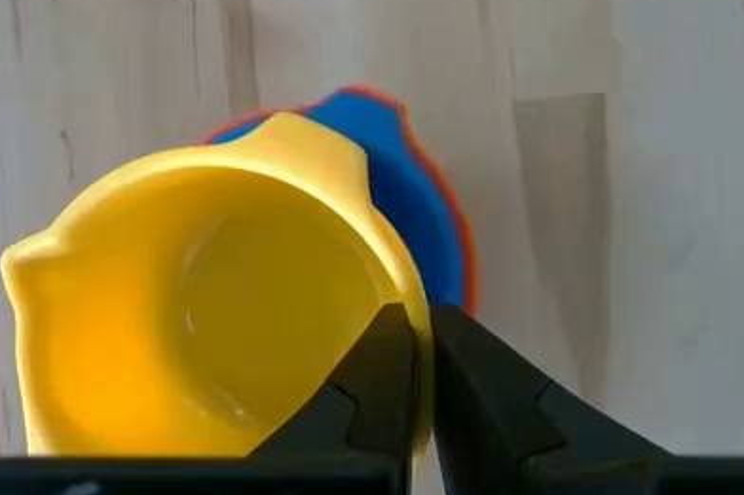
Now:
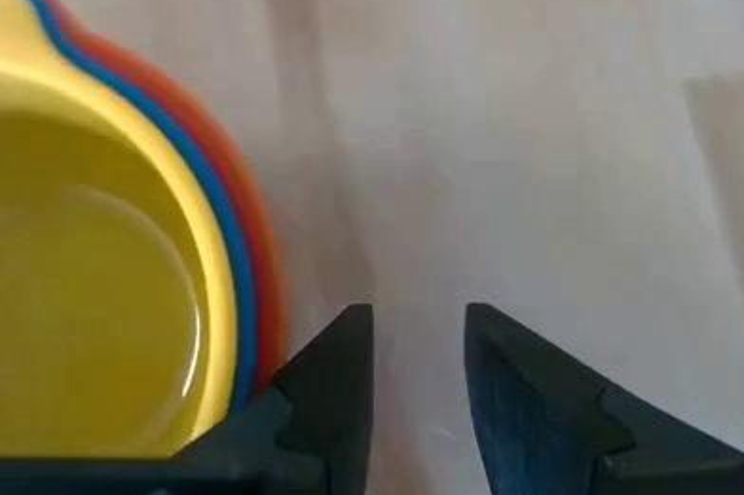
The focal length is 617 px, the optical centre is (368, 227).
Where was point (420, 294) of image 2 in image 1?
hidden
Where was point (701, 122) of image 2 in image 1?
[520, 130]
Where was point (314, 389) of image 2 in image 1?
on the gripper
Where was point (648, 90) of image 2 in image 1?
[484, 104]
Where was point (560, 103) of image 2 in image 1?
[419, 109]
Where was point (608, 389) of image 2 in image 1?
on the gripper
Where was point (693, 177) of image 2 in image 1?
[507, 169]
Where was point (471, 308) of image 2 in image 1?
on the gripper
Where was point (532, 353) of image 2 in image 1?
on the gripper
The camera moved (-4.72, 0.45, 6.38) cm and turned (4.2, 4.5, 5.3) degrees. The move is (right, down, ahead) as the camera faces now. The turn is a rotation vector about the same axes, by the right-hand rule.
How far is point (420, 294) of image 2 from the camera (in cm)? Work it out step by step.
Same point in image 1: hidden, so can't triangulate
Depth by eye ≈ 13.6 cm
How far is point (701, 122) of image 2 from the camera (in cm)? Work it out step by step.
Same point in image 1: (520, 130)
Lens distortion: small
With the camera's turn undone = (520, 130) rotated by (-4.2, -4.5, -5.3) degrees = (461, 166)
Shift in x = 461 − 701 = -240 px
Pixels from centre = 461 − 368 = 93 px
Depth = (focal length × move right − pixels from centre × move ahead) / shift = (617 × (-4.72) − 93 × 6.38) / (-240) = (-2912.24 − 593.34) / (-240) = -3505.58 / (-240) = 14.6 cm
